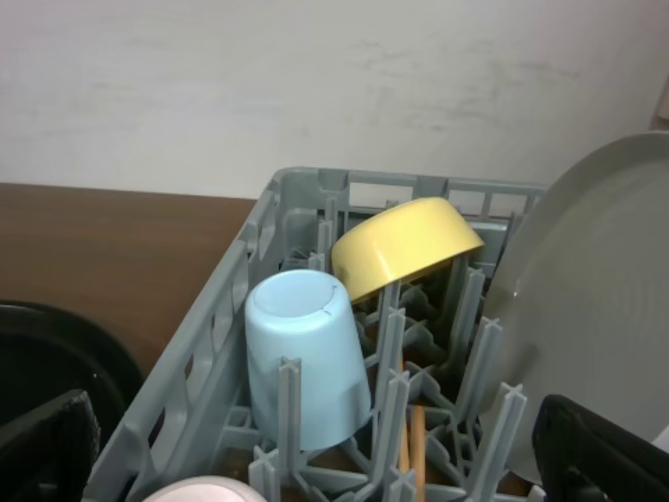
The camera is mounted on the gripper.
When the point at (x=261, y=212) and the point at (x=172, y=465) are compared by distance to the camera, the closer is the point at (x=172, y=465).
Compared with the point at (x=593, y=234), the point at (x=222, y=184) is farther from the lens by 0.34 m.
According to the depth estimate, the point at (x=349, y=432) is 0.27 m from the camera.
